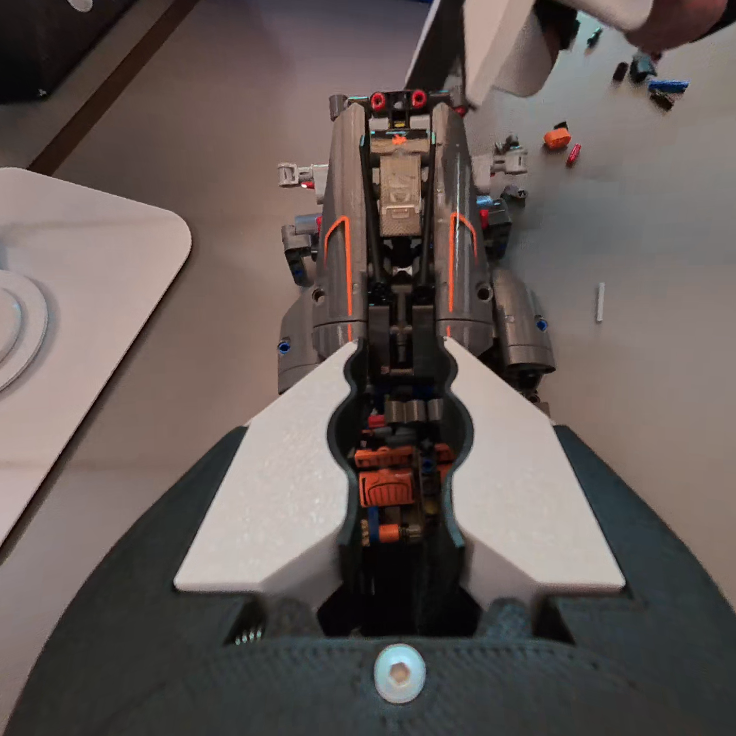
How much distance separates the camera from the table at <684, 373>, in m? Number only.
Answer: 0.200
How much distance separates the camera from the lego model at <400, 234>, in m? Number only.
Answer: 0.160
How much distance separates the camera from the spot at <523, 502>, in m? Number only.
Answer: 0.072
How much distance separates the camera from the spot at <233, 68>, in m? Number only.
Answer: 0.328
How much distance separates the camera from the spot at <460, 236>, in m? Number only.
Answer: 0.154
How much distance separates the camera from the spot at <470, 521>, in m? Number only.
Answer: 0.070
